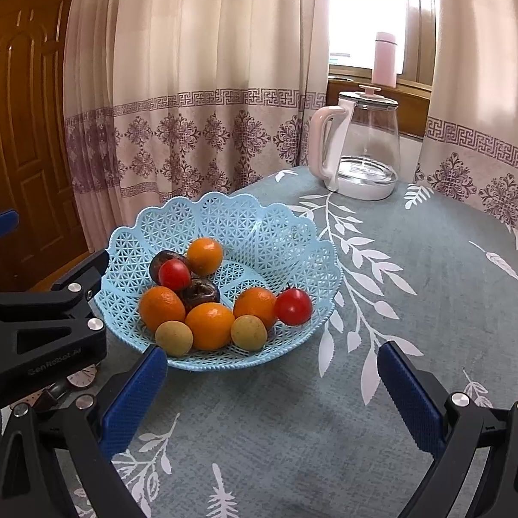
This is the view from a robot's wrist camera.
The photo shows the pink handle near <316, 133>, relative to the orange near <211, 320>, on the right.
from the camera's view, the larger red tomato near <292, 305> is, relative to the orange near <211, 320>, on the right.
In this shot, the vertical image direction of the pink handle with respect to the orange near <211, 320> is up.
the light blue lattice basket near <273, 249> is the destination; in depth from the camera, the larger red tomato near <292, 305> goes farther
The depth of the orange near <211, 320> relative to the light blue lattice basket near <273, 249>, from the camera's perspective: closer.
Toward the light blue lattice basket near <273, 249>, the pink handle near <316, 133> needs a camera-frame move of 6.9cm to the left, 19.5cm down and 8.6cm back.
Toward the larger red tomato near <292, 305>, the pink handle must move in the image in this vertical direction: down.
